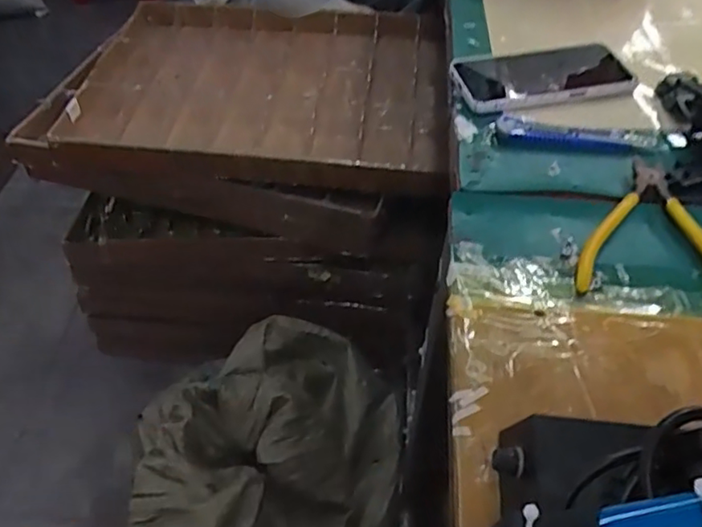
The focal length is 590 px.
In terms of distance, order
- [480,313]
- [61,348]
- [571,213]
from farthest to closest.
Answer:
[61,348] → [571,213] → [480,313]

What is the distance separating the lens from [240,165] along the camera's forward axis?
0.896 m

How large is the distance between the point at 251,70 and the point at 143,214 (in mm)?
314

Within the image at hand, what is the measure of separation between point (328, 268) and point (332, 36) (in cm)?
47.6

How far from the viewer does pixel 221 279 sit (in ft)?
3.456

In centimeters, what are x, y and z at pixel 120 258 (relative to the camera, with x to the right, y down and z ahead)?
(-40.7, -0.9, 102.6)

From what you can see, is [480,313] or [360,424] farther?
[360,424]

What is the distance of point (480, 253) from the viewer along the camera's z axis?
45.0 cm

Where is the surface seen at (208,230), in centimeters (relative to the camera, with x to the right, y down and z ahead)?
(-23.6, -5.4, 97.1)

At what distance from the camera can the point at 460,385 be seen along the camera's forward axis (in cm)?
37.5

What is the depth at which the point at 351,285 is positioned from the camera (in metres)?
1.031

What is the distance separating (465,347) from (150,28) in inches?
38.32

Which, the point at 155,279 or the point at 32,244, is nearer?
the point at 155,279

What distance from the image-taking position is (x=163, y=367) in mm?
1302

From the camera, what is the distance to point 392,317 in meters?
1.083

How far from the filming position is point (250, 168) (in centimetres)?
89.6

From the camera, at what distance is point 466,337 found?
0.400m

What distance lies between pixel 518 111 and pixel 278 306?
668mm

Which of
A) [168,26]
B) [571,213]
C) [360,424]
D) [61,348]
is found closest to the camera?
[571,213]

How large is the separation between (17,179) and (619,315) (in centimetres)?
158.6

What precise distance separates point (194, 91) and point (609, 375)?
32.15 inches

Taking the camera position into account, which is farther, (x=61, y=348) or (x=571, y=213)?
(x=61, y=348)

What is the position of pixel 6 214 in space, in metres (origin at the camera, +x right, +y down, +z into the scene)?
(-0.893, -0.125, 1.499)
